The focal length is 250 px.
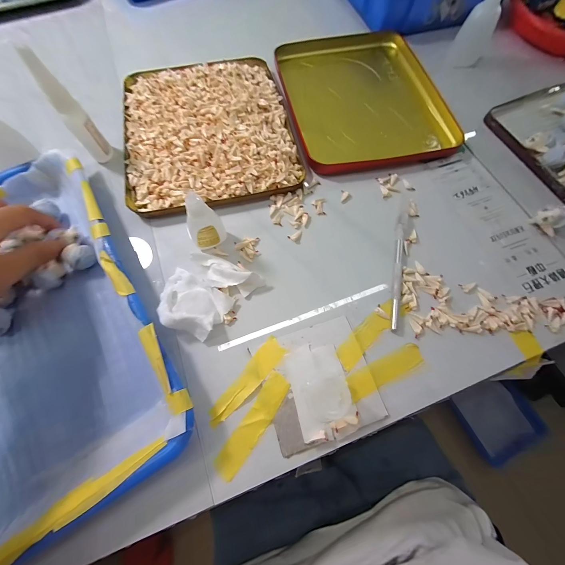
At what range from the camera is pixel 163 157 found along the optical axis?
0.290 metres

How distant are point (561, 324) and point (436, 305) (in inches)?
4.45

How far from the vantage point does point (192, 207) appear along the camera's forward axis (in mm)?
216

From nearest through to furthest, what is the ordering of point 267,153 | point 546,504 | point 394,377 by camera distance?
1. point 394,377
2. point 267,153
3. point 546,504

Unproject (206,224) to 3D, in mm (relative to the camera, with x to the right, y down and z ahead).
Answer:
(-71, -54, 233)

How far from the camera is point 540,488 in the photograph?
0.882m

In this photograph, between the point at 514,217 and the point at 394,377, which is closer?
the point at 394,377

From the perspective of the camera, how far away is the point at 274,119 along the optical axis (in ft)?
1.048

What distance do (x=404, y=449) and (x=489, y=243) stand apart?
0.925 feet

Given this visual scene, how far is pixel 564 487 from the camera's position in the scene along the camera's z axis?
844mm

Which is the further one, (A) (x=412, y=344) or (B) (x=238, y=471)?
(A) (x=412, y=344)

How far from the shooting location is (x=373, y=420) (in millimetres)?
203

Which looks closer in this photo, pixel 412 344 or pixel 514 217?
pixel 412 344

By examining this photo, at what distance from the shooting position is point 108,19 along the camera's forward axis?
0.428 m

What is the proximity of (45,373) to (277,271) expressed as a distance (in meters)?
0.216

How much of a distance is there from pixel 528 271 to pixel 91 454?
0.431 m

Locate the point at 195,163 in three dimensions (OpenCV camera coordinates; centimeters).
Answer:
(-9.9, -13.7, 28.5)

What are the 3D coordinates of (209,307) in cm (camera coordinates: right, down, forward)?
(-6.9, 2.3, 23.4)

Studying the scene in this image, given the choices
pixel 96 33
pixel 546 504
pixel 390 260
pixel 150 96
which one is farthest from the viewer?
pixel 546 504

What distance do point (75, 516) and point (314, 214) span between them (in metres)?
0.307

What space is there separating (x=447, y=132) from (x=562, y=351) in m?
1.004

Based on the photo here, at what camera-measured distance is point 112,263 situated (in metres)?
0.221

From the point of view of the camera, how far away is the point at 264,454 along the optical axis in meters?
0.198
